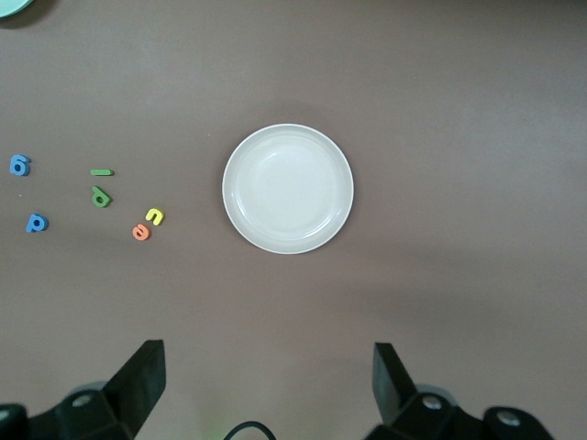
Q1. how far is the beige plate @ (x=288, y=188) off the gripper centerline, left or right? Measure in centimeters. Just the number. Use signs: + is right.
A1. +0.3

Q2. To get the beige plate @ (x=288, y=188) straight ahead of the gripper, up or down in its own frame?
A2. up

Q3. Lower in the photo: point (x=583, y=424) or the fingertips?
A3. point (x=583, y=424)

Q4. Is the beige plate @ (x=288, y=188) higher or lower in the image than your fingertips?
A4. higher

